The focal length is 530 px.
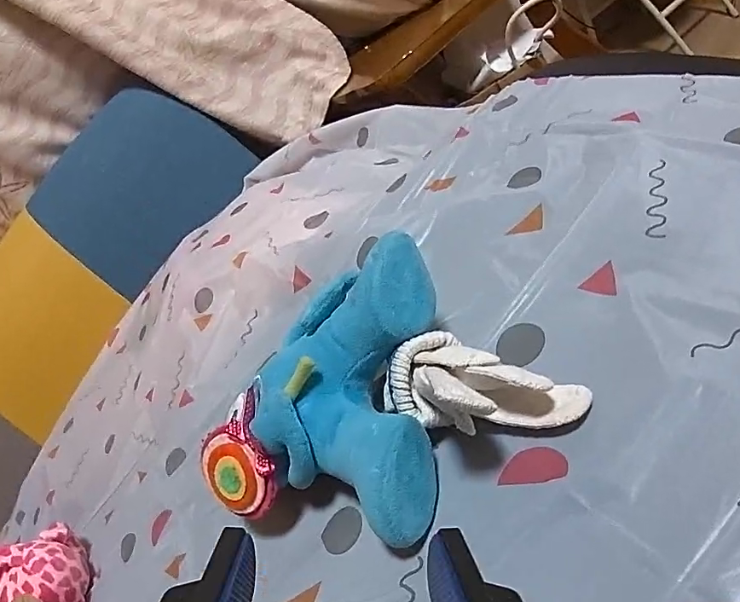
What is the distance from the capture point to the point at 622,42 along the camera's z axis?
4.667ft

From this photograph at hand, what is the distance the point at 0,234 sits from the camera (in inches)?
40.39

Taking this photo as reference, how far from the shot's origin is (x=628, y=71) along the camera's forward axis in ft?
1.329

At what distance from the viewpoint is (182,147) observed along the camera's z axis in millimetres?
952

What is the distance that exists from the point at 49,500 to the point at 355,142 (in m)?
0.716

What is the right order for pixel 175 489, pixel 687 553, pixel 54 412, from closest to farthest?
pixel 687 553 → pixel 175 489 → pixel 54 412

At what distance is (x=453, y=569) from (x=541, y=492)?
0.149 metres

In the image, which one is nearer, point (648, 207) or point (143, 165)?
point (648, 207)

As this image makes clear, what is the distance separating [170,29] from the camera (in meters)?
0.915

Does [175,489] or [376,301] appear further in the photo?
[175,489]

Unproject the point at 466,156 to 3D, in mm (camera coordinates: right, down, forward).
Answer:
(91, -138, 476)

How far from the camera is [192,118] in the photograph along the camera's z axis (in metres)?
0.953

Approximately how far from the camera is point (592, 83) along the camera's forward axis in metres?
0.426

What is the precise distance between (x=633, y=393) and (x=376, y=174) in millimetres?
452

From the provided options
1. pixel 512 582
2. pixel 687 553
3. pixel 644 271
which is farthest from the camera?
pixel 644 271

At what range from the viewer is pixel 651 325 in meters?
0.237

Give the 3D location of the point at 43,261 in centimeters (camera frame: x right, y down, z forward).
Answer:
(-64.3, -10.7, 90.2)

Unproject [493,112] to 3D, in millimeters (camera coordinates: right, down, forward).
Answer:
(125, -196, 502)

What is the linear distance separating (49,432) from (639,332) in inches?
42.92

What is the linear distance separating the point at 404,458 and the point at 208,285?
0.424 metres

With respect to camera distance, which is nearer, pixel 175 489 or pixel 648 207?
pixel 648 207

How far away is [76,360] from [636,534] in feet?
3.368

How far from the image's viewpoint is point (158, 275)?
0.821 metres
